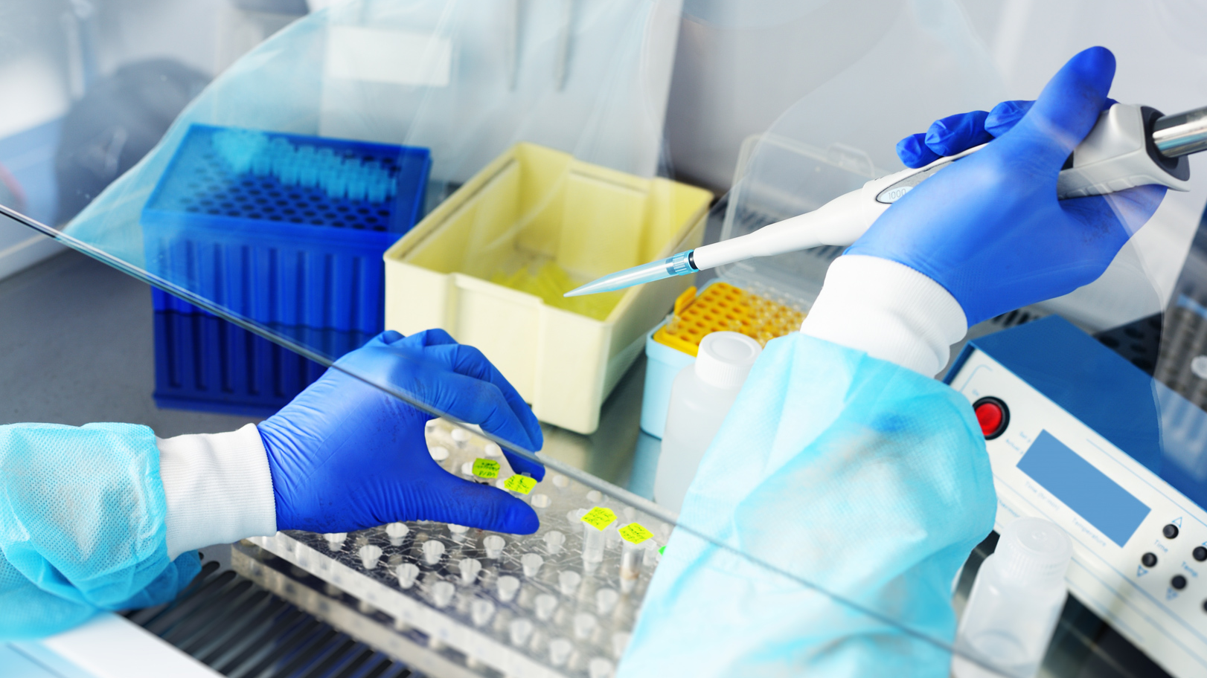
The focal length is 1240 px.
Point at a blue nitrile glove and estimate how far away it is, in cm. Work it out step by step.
Location: (1013, 201)
Endpoints: (919, 270), (1115, 73)
Size in pixels = √((1115 - 919)² + (270 - 73)²) = 278 px
True size ≈ 11.2 cm
Depth = focal length × true size / size in pixels = 1240 × 11.2 / 278 = 50.0 cm
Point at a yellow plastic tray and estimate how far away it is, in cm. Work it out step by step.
Location: (539, 234)
Endpoints: (386, 307), (699, 237)
Size in pixels = √((699 - 386)² + (307 - 237)²) = 321 px
True size ≈ 16.0 cm
Depth = focal length × true size / size in pixels = 1240 × 16.0 / 321 = 61.8 cm
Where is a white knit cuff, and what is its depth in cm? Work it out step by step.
Location: (887, 314)
Endpoints: (820, 292), (962, 336)
Size in pixels = √((962 - 820)² + (336 - 292)²) = 149 px
True size ≈ 6.0 cm
Depth = focal length × true size / size in pixels = 1240 × 6.0 / 149 = 49.9 cm
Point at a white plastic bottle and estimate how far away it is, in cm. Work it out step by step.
Location: (701, 409)
Endpoints: (658, 502), (736, 332)
Size in pixels = √((736 - 658)² + (502 - 332)²) = 187 px
True size ≈ 8.5 cm
Depth = focal length × true size / size in pixels = 1240 × 8.5 / 187 = 56.4 cm
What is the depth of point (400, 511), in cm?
63.3
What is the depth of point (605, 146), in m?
0.646
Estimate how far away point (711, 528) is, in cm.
50.6
